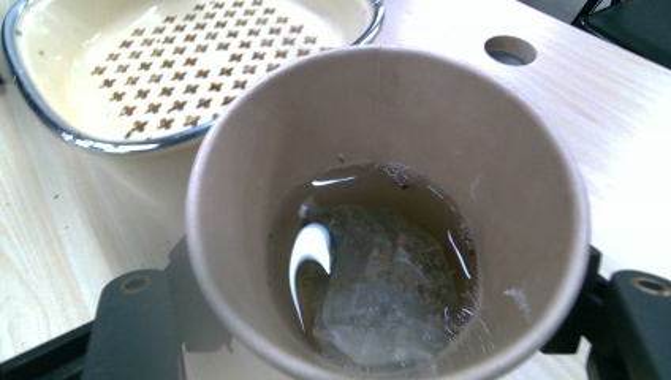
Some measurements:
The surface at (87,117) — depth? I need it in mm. 143
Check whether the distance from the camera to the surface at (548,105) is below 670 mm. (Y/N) Y
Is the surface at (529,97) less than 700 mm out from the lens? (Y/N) Y
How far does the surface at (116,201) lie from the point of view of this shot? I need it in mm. 246
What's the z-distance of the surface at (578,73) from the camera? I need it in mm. 315
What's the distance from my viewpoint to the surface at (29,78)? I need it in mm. 125
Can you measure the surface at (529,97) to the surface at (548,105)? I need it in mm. 17
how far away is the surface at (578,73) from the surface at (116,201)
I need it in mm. 407
